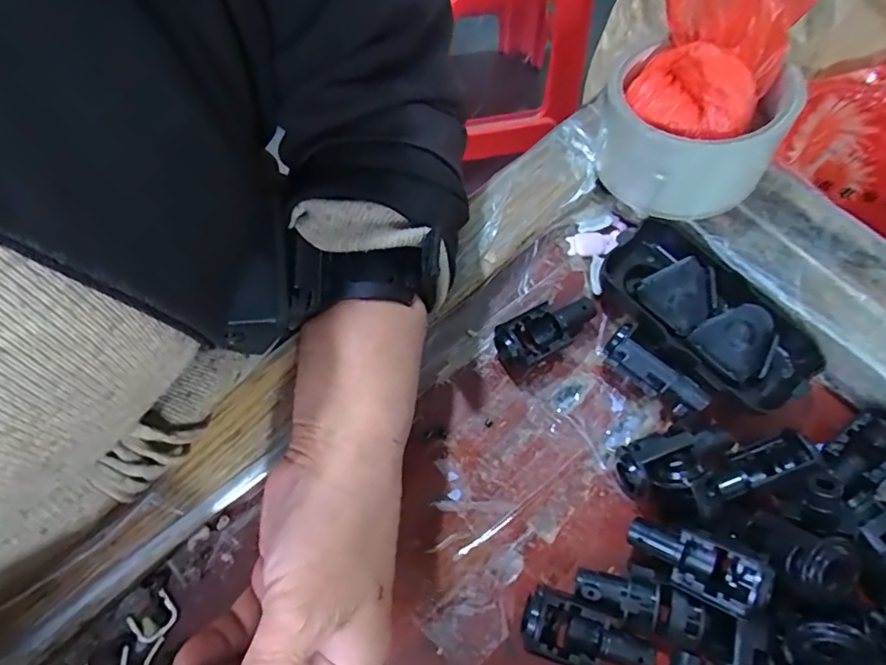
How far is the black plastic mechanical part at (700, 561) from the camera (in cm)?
21.6
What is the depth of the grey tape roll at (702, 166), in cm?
27.3
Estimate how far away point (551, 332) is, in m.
0.261
